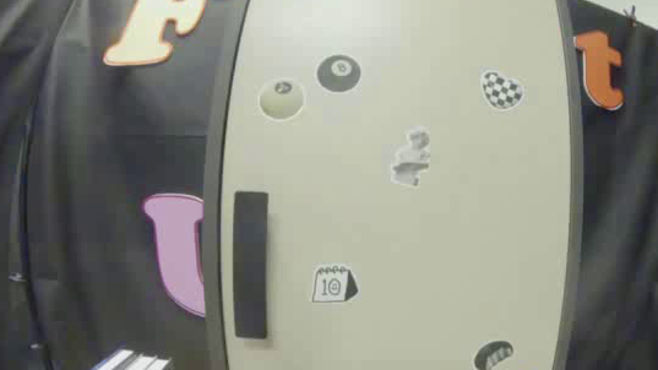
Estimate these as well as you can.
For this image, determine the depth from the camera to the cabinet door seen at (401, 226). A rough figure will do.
~37 centimetres
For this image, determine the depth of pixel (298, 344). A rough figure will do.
~36 centimetres
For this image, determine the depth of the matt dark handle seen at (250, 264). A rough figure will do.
~36 centimetres
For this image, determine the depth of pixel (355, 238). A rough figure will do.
~37 centimetres
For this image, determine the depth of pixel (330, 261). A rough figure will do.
~37 centimetres
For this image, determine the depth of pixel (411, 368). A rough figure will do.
~35 centimetres
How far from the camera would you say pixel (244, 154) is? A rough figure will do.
~38 centimetres
